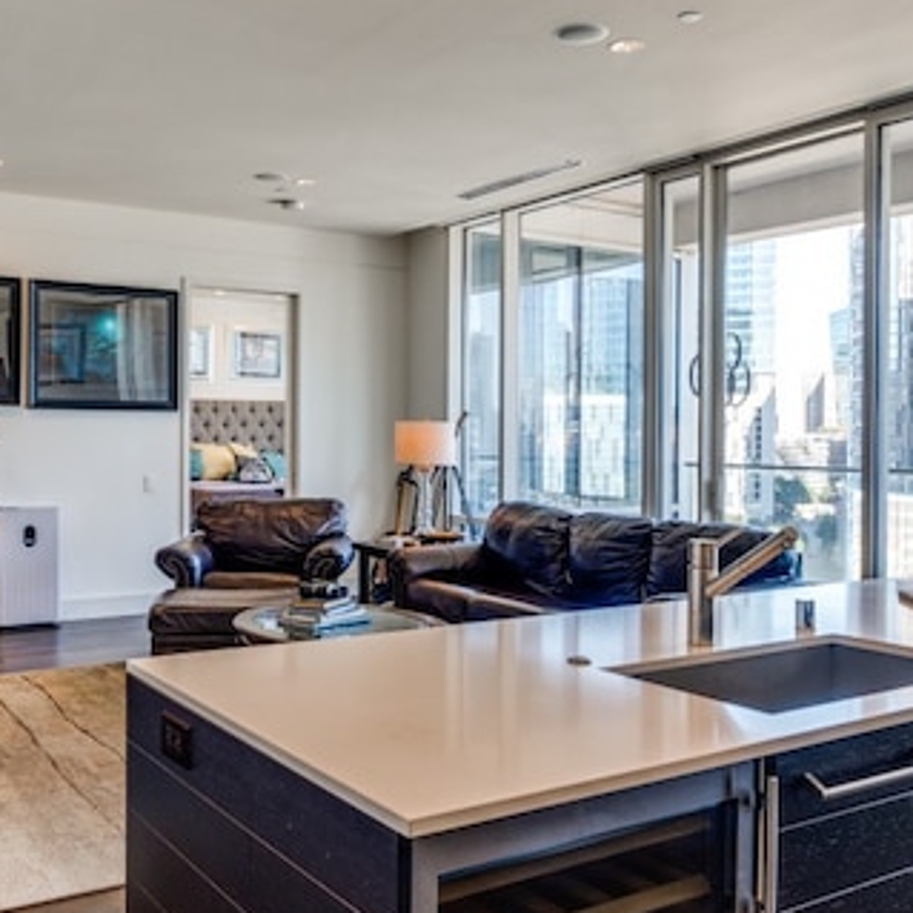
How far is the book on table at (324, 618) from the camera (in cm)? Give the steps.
Edges: (276, 621), (371, 615)
True size ≈ 33.2 cm
Size in the image = √((371 − 276)² + (621 − 615)²) = 95 px
Focal length ≈ 1070 px
Depth = focal length × true size / size in the image = 1070 × 33.2 / 95 = 373.9 cm
